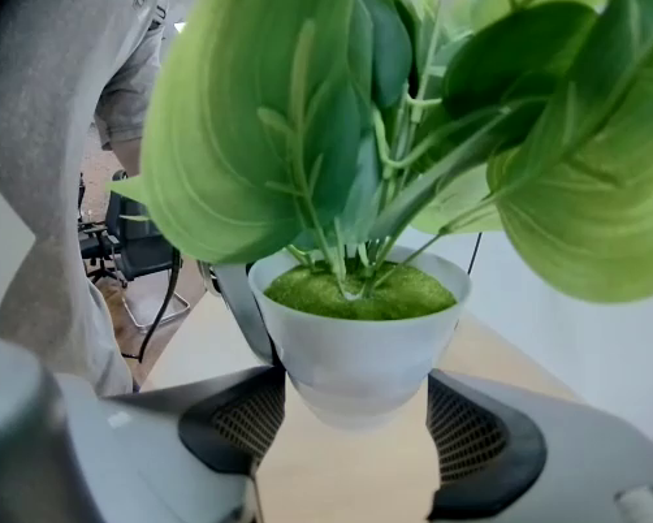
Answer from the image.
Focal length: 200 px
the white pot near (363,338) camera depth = 6.8 centimetres.
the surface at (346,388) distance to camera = 8.2 centimetres.
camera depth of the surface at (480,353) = 38.9 centimetres.
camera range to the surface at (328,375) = 8.1 centimetres.
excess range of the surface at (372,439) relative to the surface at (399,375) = 12.5 centimetres.
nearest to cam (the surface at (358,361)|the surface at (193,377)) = The surface at (358,361).
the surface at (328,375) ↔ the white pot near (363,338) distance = 3.0 centimetres.
